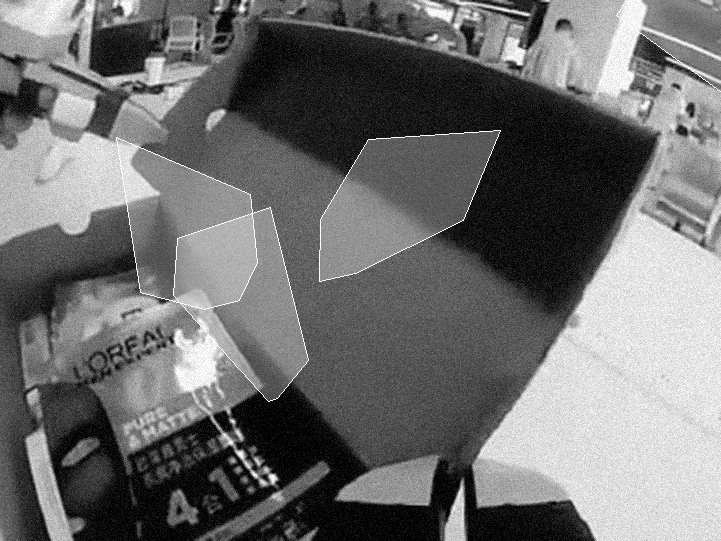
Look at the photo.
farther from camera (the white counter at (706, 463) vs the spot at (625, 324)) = the spot at (625, 324)
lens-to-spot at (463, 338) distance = 14.9 centimeters
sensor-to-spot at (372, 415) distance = 15.4 centimeters
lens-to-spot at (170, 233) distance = 29.1 centimeters
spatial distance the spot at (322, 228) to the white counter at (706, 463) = 36.0 centimeters
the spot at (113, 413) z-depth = 16.5 centimeters
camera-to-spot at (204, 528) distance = 13.2 centimeters
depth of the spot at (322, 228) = 20.5 centimeters
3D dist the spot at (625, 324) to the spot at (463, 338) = 36.3 centimeters
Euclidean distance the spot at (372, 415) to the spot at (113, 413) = 12.5 centimeters
